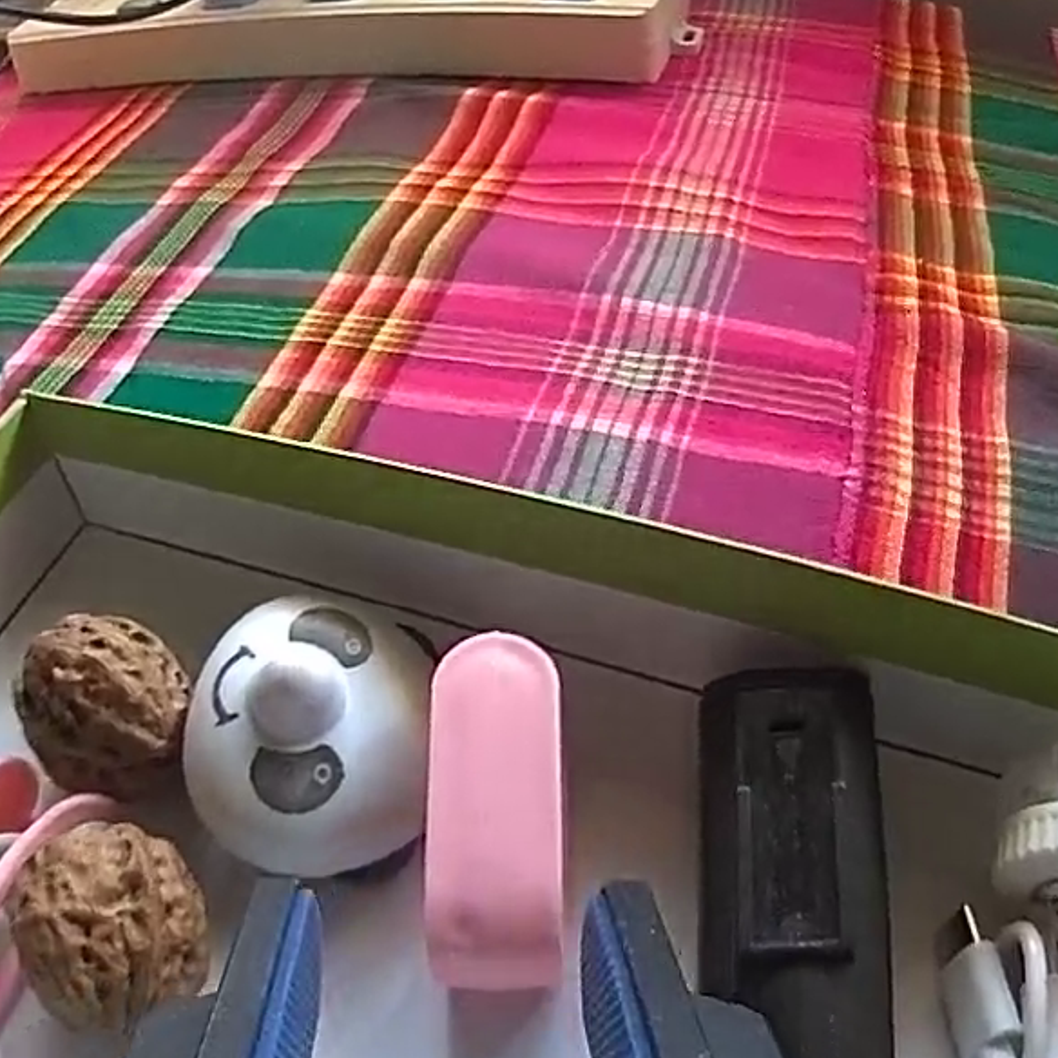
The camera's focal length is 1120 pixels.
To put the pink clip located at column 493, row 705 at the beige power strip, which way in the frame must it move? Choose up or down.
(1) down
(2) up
2

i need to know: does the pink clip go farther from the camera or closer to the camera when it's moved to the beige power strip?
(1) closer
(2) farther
2

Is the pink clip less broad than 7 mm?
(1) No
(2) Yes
1

